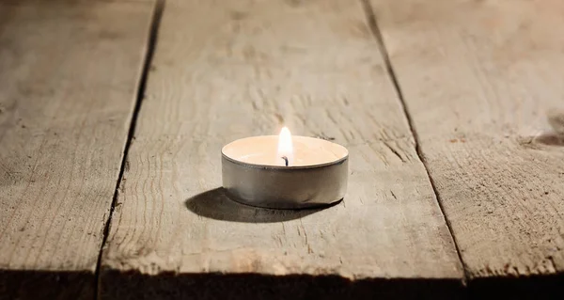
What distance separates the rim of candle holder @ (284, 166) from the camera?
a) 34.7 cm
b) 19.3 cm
a)
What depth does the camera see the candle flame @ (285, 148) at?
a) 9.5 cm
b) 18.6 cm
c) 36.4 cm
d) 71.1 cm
c)
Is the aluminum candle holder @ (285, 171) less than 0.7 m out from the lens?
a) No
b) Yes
b)
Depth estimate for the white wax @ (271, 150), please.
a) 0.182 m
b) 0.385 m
b)
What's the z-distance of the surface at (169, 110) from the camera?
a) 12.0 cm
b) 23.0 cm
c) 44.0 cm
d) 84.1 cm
c)
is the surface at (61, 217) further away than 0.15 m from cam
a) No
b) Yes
b)
